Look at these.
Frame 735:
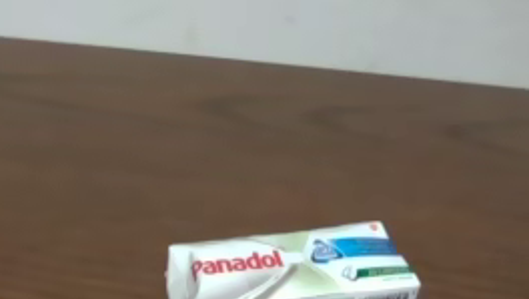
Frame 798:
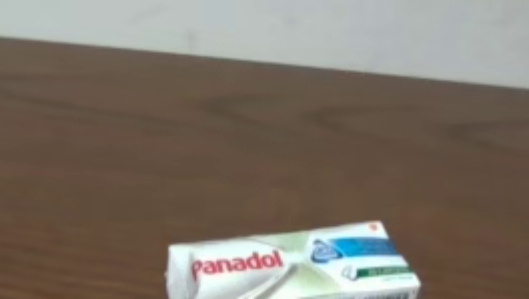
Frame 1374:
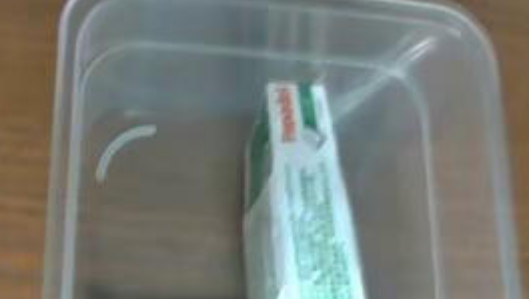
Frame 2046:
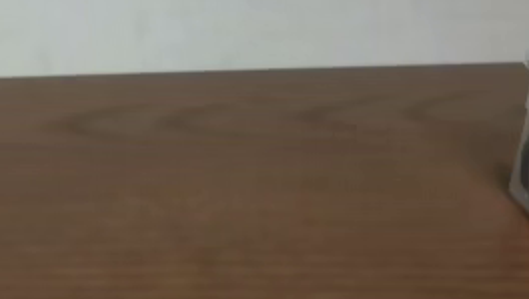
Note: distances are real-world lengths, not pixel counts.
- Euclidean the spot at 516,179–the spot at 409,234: 9.3 cm
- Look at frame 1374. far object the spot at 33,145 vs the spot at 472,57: the spot at 33,145
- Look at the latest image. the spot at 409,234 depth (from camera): 41.5 cm
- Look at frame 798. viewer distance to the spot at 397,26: 59.5 cm
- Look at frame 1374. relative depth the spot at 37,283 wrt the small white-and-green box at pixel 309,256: 3.9 cm
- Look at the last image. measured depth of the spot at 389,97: 59.2 cm
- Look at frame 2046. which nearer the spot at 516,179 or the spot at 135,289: the spot at 135,289
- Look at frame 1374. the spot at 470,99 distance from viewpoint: 20.4 cm
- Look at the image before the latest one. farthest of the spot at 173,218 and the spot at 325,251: the spot at 173,218
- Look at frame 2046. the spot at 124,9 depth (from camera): 57.1 cm
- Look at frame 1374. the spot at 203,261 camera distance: 26.4 cm
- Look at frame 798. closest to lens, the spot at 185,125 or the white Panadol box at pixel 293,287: the white Panadol box at pixel 293,287
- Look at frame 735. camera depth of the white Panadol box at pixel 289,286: 31.8 cm
